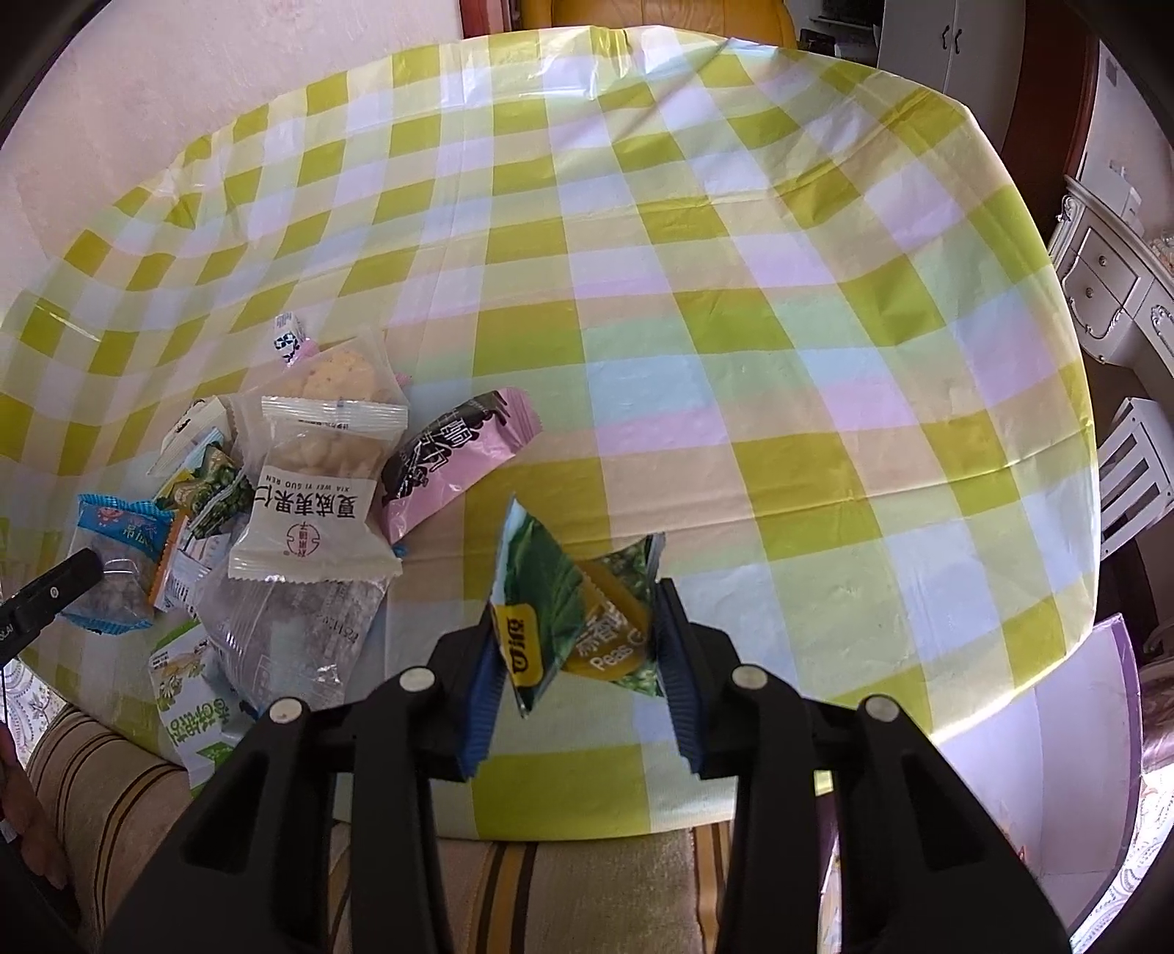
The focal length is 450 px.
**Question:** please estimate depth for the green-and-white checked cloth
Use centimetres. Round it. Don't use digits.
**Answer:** Twenty-four centimetres.

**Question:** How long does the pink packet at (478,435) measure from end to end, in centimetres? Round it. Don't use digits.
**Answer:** Seven centimetres.

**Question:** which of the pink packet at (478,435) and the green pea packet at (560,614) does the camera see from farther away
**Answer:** The pink packet.

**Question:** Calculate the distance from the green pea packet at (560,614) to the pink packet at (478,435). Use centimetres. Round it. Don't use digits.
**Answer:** Nine centimetres.

